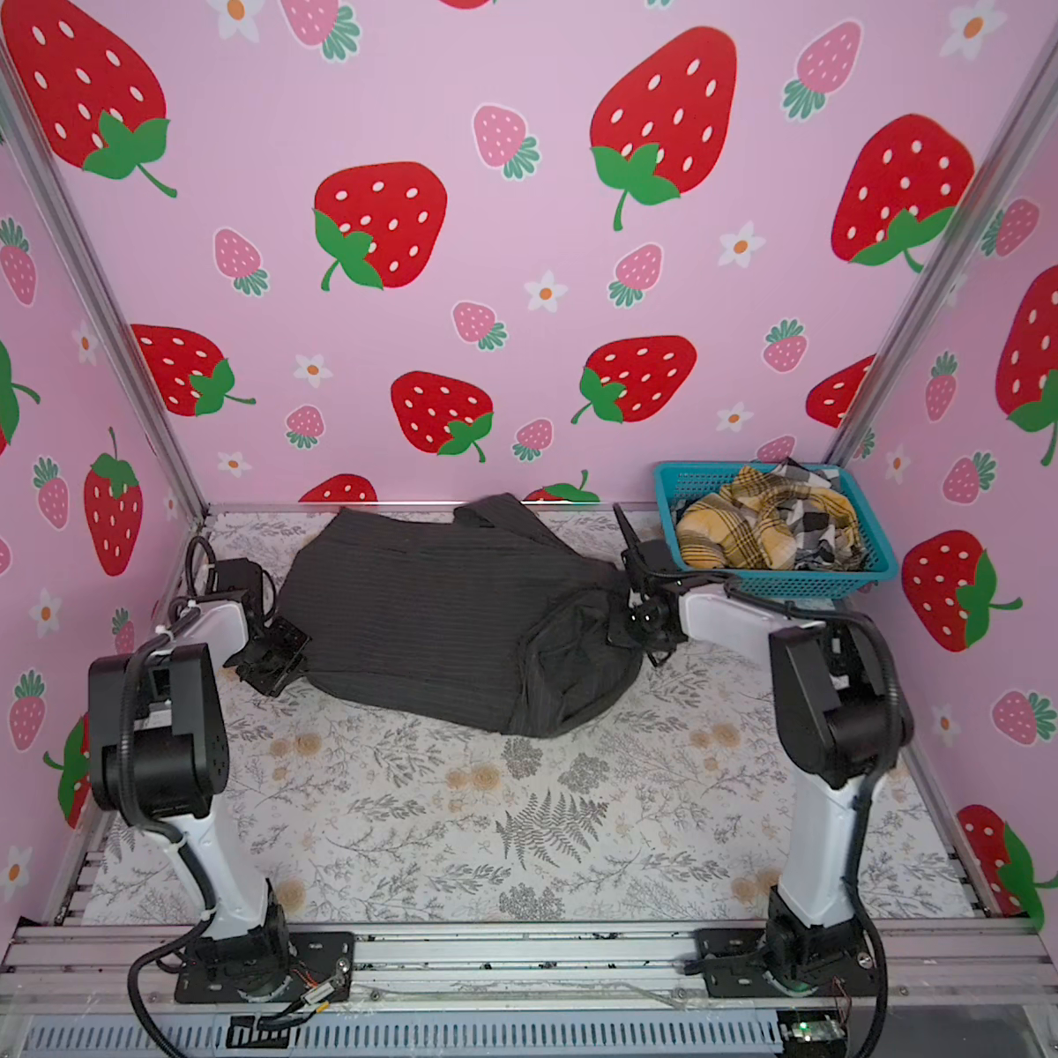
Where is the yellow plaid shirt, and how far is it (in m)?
(746, 525), 1.071 m
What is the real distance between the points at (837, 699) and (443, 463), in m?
0.802
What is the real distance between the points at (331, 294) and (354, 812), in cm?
74.3
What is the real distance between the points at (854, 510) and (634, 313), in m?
0.503
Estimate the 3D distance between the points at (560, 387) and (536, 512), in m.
0.241
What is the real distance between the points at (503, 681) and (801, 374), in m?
0.705
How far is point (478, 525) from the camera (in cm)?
118.0
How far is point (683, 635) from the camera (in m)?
0.758
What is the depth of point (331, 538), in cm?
119.5
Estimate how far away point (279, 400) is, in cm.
109.9
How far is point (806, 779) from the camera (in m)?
0.588
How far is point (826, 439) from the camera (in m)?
1.156
